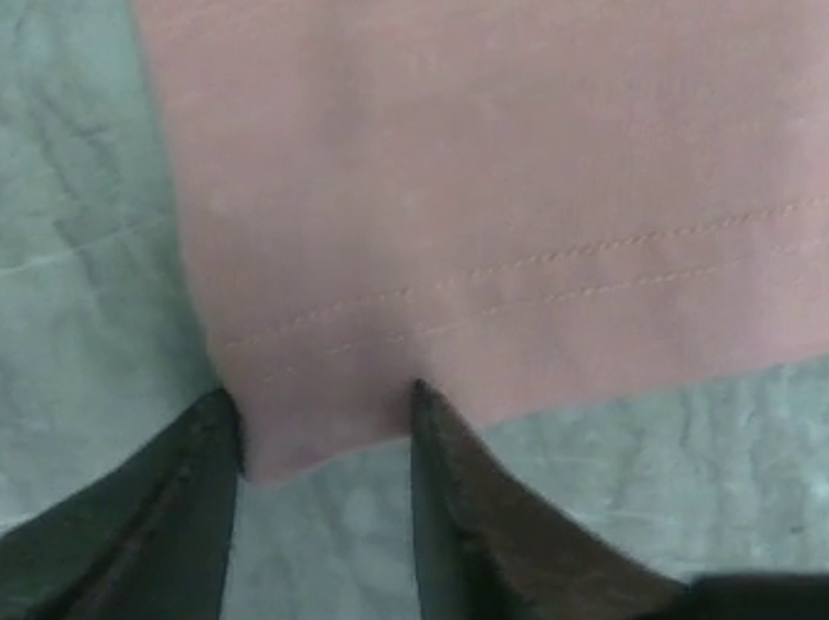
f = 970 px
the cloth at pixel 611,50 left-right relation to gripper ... Right
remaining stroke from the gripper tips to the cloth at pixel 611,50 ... 2.8 cm
